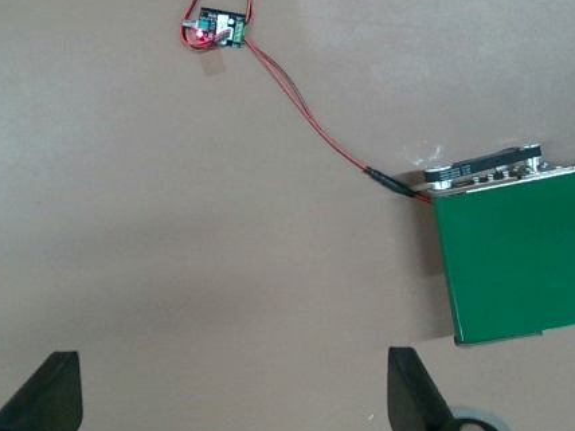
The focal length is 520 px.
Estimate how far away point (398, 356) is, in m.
0.143
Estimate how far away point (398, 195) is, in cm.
56.2
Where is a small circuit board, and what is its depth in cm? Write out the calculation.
Pixel: (222, 27)
Endpoints: (196, 23), (243, 32)
Size in pixels = sqrt((243 - 196)^2 + (32 - 23)^2) = 48 px
Real size: about 4.9 cm
Distance from the camera = focal length * real size / size in pixels = 520 * 4.9 / 48 = 53.1 cm
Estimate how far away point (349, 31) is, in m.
0.548
